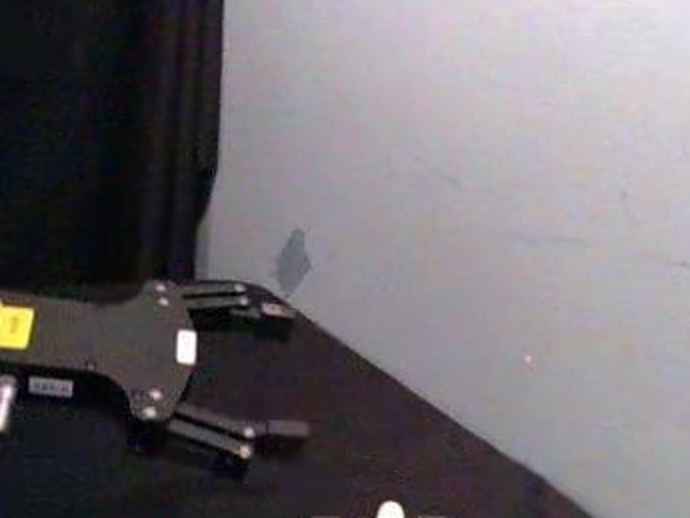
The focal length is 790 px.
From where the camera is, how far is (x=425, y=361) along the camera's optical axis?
26.09 inches

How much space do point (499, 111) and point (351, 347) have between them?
0.913ft

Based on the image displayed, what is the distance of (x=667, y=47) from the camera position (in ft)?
1.54

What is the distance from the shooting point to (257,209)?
89.9cm

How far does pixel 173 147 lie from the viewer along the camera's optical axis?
0.95 metres

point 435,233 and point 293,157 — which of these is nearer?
point 435,233

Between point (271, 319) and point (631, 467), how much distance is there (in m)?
0.26

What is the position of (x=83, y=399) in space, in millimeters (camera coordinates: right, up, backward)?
(-113, -61, -337)

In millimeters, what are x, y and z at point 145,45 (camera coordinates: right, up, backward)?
(-237, 253, -941)

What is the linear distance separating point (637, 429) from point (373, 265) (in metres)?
0.29

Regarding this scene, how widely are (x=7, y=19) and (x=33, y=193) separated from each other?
0.20 meters

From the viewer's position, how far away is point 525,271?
0.57 meters

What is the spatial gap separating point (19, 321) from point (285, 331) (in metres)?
0.13

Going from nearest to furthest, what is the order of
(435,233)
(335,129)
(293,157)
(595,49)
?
(595,49), (435,233), (335,129), (293,157)

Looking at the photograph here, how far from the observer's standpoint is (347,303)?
0.76 metres

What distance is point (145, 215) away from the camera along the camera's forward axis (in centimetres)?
96.0

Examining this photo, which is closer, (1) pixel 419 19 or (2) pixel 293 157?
(1) pixel 419 19

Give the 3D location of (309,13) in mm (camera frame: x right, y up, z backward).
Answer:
(-36, 244, -792)

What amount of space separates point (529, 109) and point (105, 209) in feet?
1.98

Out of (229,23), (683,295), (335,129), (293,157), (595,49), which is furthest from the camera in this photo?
(229,23)

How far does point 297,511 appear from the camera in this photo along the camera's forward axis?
0.47 m

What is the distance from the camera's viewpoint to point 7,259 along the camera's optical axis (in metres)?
0.93

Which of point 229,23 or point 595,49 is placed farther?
point 229,23
